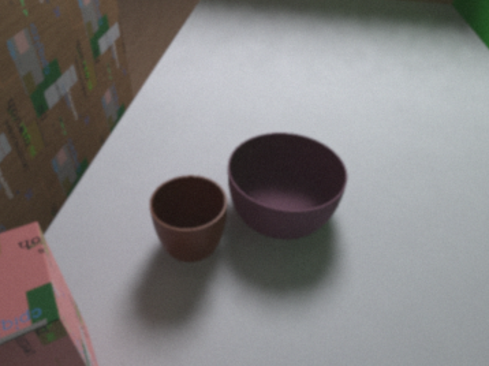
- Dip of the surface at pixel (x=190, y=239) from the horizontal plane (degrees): 87
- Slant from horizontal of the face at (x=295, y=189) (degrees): 0
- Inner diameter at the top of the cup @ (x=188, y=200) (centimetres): 7.9
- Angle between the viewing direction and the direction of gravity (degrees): 47
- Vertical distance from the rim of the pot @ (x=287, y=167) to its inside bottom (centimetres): 6.0
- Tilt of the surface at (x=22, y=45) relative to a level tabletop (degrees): 90
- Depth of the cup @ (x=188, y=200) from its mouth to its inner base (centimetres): 5.9
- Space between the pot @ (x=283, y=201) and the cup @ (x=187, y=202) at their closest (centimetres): 1.6
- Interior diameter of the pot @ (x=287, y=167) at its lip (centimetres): 14.3
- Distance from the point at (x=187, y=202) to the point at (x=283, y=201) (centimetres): 12.8
